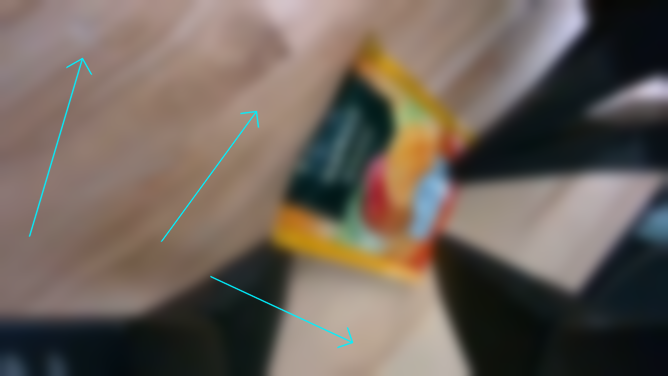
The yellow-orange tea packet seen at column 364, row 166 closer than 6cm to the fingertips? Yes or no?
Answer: yes
